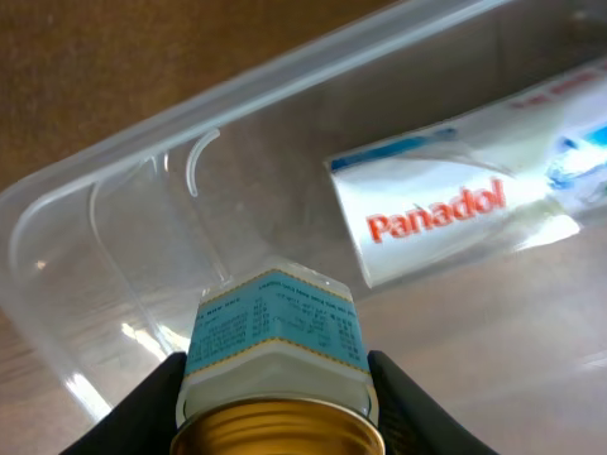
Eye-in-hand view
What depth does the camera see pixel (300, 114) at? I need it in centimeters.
17.1 cm
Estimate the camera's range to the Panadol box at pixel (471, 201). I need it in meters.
0.147 m
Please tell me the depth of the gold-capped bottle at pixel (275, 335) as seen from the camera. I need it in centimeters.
7.8 cm
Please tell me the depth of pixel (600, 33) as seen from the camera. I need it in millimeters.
164 mm
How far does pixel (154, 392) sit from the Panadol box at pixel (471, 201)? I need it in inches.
4.7 in
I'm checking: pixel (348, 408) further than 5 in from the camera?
nope
